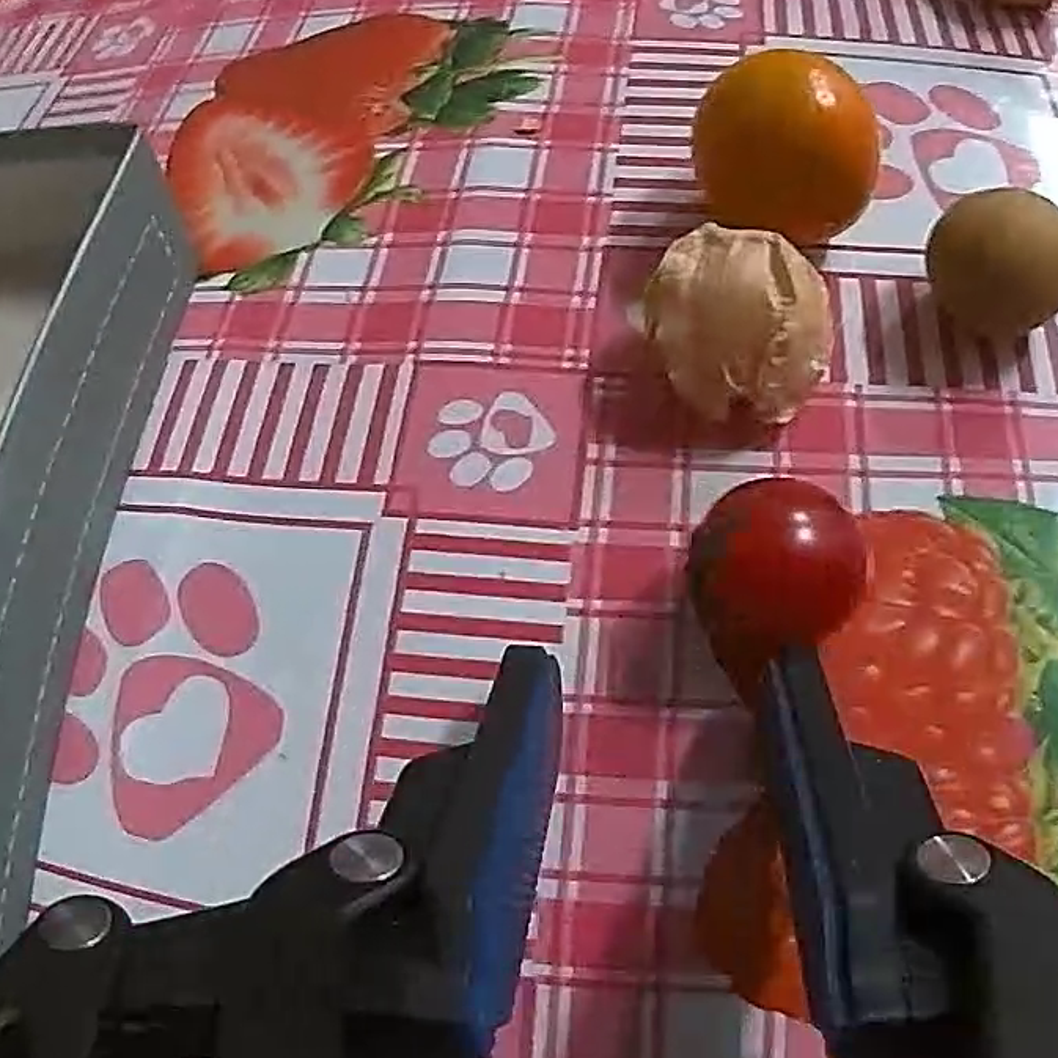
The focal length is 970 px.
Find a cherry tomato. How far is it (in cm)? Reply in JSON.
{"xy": [778, 566], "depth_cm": 11.9}
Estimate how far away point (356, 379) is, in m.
0.159
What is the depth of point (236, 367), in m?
0.161
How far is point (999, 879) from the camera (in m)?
0.071
